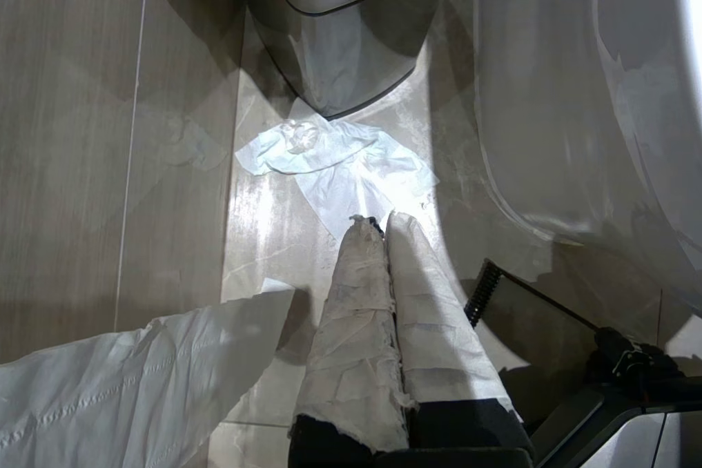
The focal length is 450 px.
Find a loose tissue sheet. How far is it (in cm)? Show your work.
Location: (340, 162)
Edges: (310, 204), (368, 126)
Span in the image = sqrt((368 - 310)**2 + (204 - 126)**2) = 97 px
Physical span ~ 13.3 cm
Distance = focal length * physical span / span in the image = 450 * 13.3 / 97 = 61.7 cm
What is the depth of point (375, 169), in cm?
61.8
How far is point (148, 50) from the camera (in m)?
0.366
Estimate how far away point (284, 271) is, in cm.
61.9
